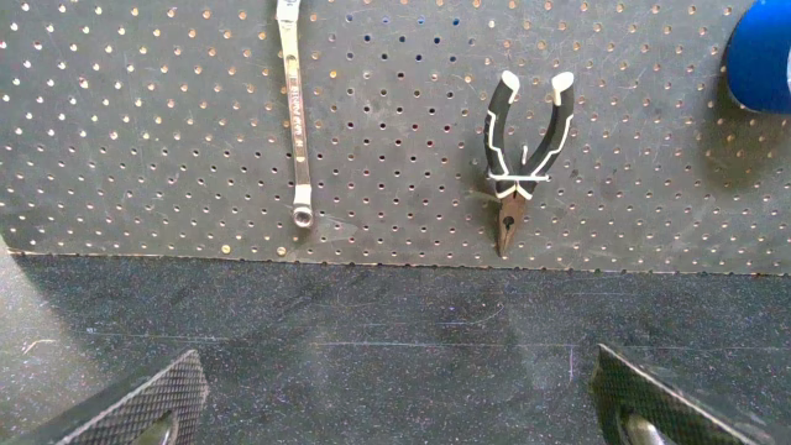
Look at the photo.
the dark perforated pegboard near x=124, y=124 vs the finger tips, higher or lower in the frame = higher
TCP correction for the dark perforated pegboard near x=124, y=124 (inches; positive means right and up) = [-9.1, 0.1]
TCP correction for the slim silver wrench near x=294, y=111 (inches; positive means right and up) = [-3.5, 0.5]
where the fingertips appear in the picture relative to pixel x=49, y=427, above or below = above
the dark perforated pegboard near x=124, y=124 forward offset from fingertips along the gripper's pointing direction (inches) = 9.5
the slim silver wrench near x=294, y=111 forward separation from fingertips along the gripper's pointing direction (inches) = 9.5
